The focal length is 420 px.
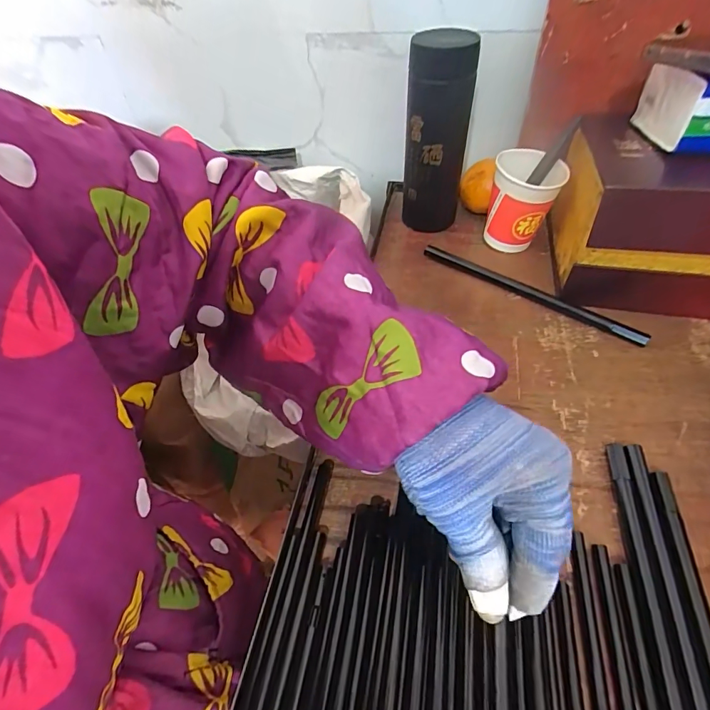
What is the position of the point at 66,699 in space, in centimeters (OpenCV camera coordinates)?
(-10.1, 12.1, 14.7)

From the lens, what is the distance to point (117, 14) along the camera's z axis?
1.561 feet

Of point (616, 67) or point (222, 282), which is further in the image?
point (616, 67)

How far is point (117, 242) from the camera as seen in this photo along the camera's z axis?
205 millimetres

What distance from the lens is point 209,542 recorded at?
1.106 ft

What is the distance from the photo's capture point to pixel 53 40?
50.5cm

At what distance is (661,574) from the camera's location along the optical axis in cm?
26.3

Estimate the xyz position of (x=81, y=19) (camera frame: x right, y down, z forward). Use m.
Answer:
(-0.319, -0.391, 0.486)

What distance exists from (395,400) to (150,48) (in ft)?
1.85

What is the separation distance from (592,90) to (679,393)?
321mm

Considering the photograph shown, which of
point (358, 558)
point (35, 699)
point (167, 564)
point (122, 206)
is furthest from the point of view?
point (167, 564)

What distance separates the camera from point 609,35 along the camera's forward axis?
1.284 ft

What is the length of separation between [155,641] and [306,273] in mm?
256

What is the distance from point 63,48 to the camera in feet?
1.69

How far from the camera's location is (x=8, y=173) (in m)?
0.16

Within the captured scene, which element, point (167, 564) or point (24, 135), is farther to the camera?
point (167, 564)

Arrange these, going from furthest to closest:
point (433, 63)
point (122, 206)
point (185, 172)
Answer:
point (433, 63) → point (185, 172) → point (122, 206)

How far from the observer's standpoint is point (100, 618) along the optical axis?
0.538ft

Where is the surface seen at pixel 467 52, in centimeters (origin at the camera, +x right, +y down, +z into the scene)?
(9.9, -26.8, 36.9)

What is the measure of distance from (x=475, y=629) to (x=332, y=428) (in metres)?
0.15

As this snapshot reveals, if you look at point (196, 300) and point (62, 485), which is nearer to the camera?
point (62, 485)

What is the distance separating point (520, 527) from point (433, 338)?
0.09 meters

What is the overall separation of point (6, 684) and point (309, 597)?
0.15 meters
